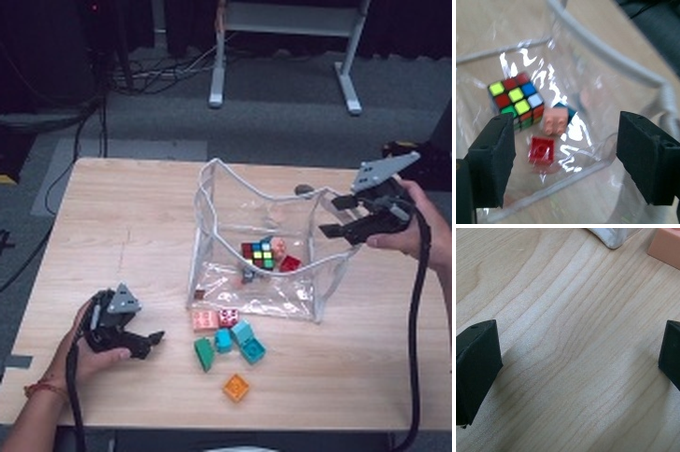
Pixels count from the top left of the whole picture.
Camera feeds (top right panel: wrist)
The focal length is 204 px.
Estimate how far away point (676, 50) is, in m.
1.39
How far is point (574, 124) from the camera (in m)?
0.32
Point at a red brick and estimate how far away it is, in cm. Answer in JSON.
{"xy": [541, 150], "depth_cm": 27.4}
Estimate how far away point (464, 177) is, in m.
0.06
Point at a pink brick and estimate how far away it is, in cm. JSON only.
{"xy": [556, 121], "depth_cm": 28.1}
